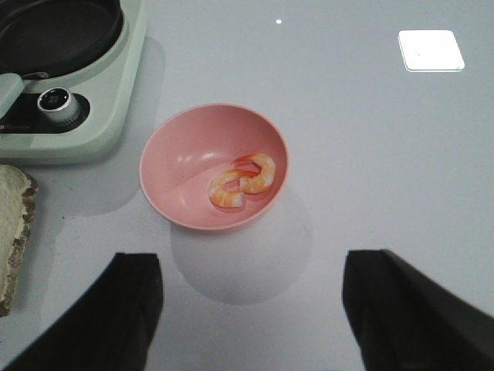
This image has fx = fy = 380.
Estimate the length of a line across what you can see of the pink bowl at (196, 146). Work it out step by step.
Real size ≈ 13.1 cm
Opposite edges: (140, 167), (288, 167)
Apparent size = 288 - 140 = 148 px
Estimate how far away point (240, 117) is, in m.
0.373
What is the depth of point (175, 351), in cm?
31.3
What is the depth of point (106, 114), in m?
0.370
